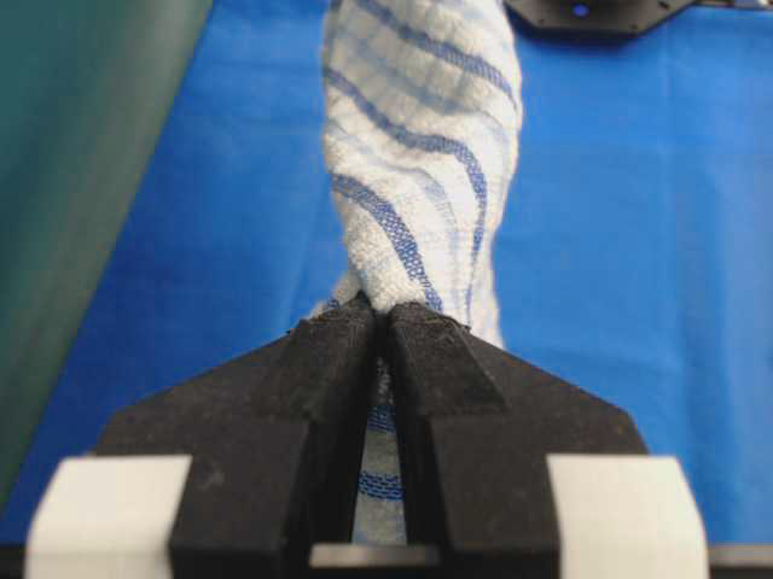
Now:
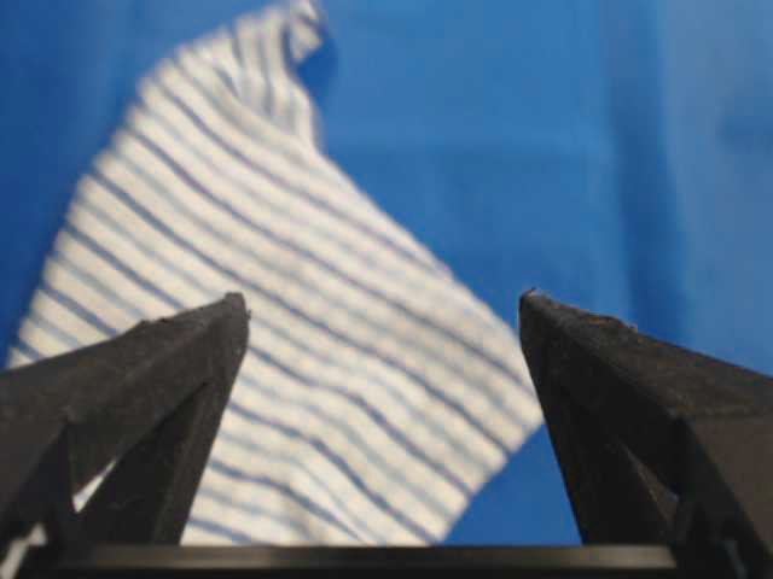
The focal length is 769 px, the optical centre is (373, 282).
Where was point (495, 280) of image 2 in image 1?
hidden
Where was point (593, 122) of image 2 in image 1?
[677, 358]
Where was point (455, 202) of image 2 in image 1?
hidden
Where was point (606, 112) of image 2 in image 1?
[689, 351]
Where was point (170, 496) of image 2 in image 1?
on the gripper
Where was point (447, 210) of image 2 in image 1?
hidden
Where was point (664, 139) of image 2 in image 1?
[736, 377]
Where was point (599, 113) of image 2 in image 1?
[683, 351]
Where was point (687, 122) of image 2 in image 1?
[755, 365]
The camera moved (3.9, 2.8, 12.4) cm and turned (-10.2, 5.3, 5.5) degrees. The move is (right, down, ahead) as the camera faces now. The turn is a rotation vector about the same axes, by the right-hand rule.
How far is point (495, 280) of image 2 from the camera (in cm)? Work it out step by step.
In image 1: hidden, so can't triangulate
Depth by eye ≈ 40.2 cm
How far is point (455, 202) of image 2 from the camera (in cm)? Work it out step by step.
In image 1: hidden, so can't triangulate
Depth by eye ≈ 41.7 cm
